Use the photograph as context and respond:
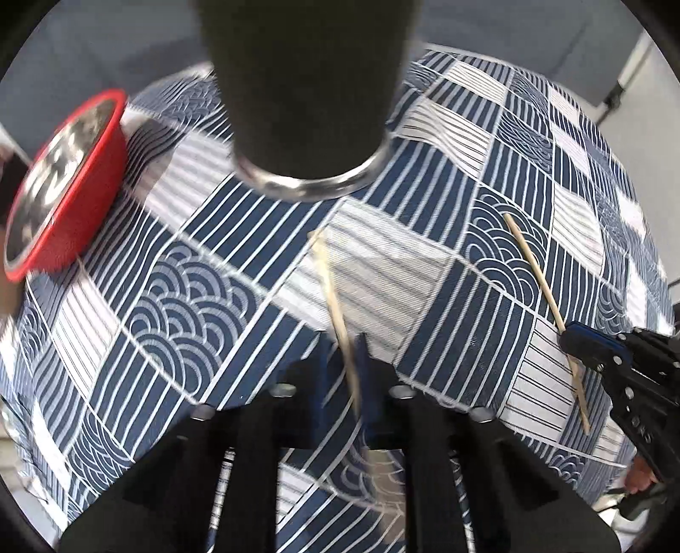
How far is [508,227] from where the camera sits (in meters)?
0.158

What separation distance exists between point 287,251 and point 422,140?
0.133m

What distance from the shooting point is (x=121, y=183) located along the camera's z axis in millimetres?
154

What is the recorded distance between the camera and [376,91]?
0.329 ft

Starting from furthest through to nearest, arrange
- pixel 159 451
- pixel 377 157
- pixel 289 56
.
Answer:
pixel 377 157
pixel 289 56
pixel 159 451

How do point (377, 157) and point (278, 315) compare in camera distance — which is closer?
point (278, 315)

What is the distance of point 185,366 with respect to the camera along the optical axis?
0.396ft

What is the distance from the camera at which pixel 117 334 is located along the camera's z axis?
0.398 feet

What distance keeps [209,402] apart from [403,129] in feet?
0.743

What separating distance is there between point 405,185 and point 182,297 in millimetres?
155

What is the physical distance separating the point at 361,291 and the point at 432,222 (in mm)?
63

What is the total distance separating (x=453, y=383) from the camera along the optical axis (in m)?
0.125

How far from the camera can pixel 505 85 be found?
228mm

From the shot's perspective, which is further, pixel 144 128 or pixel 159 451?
pixel 144 128

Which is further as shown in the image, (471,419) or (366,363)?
(366,363)

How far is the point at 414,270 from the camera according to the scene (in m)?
0.144

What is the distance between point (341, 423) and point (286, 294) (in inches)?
2.86

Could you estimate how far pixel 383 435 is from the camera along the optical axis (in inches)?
2.55

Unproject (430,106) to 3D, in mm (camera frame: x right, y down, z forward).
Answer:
(83, -155, 193)

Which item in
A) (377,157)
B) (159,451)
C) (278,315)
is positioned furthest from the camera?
(377,157)

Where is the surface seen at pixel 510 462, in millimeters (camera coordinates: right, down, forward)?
(46, 50, 46)

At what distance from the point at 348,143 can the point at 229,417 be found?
135 mm

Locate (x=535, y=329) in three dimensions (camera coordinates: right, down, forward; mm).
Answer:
(130, 35, 136)
